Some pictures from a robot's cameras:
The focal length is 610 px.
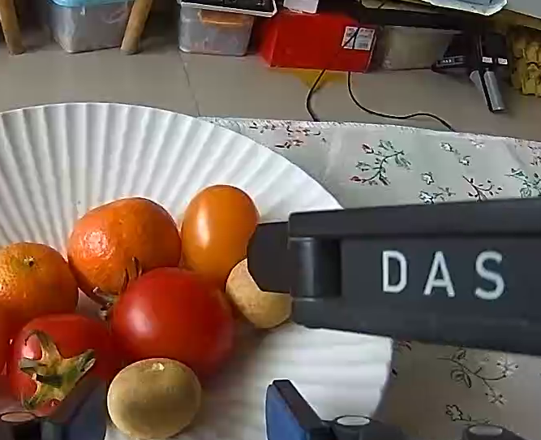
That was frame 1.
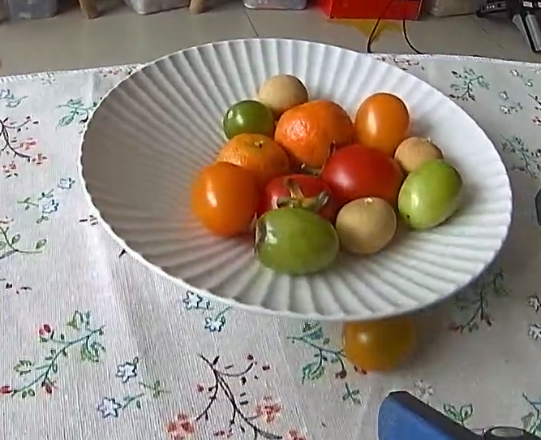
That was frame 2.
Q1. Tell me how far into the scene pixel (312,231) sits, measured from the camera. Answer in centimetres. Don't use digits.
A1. twenty-three centimetres

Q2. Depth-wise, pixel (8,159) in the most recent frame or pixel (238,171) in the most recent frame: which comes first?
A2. pixel (238,171) in the most recent frame

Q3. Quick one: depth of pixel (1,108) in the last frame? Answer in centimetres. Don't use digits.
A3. thirty-four centimetres

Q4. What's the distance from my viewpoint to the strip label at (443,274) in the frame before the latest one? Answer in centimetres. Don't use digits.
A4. eight centimetres

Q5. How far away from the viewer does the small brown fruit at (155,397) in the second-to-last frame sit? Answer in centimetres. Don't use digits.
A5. sixteen centimetres

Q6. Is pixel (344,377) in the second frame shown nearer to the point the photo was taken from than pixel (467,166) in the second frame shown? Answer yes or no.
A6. yes

